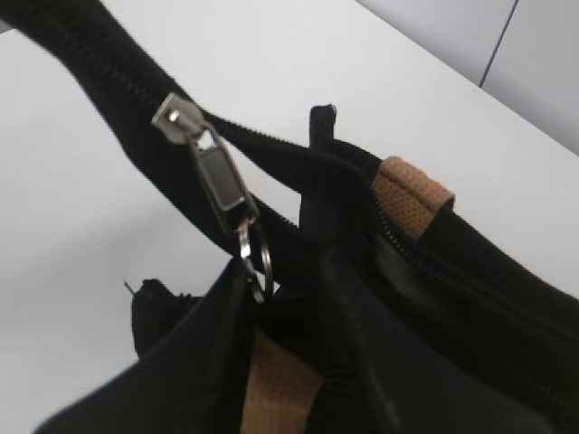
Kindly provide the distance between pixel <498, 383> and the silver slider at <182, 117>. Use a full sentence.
The distance from pixel <498, 383> to the silver slider at <182, 117> is 11.4 centimeters.
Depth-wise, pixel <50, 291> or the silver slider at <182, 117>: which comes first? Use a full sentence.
From the camera's viewpoint, the closer of pixel <50, 291> and the silver slider at <182, 117> is the silver slider at <182, 117>.
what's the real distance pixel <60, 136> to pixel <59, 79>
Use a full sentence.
The real-world distance between pixel <60, 136> and pixel <59, 79> is approximately 7.3 centimeters.
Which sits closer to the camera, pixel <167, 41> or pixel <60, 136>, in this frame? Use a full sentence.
The nearer to the camera, of pixel <167, 41> and pixel <60, 136>, is pixel <60, 136>.
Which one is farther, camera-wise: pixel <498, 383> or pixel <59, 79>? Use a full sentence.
Of pixel <498, 383> and pixel <59, 79>, the one farther from the camera is pixel <59, 79>.
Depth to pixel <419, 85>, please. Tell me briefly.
The camera sees pixel <419, 85> at a depth of 42.2 centimeters.
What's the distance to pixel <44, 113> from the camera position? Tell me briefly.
In camera coordinates, pixel <44, 113> has a depth of 40.9 centimeters.
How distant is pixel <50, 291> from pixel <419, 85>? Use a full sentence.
The actual distance between pixel <419, 85> and pixel <50, 291> is close to 35.6 centimeters.
